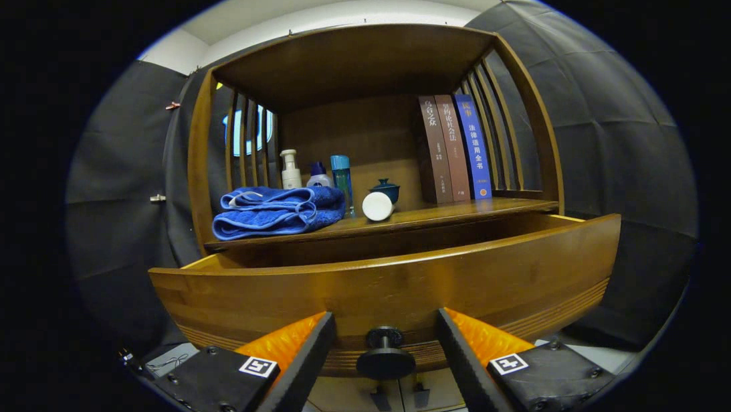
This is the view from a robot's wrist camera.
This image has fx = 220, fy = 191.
**Question:** How far away does point (264, 172) sit from the point where this was shot?
(1) 19.5 inches
(2) 35.1 inches
**Answer:** 1

**Question:** depth from camera for the white pump bottle @ (290, 170)
(1) 8.6 inches
(2) 39.5 inches
(3) 18.4 inches
**Answer:** 3

**Question:** Which would the camera see as farther away: the folded blue towel @ (275, 210) or the wooden drawer @ (386, 287)?
(1) the wooden drawer
(2) the folded blue towel
**Answer:** 2

**Question:** The small blue-capped bottle @ (318, 175) closer than 9.7 inches to the lens?
(1) No
(2) Yes
**Answer:** 1

**Question:** Compute the depth of point (233, 128) in camera coordinates.
(1) 14.1 inches
(2) 7.3 inches
(3) 3.8 inches
**Answer:** 1

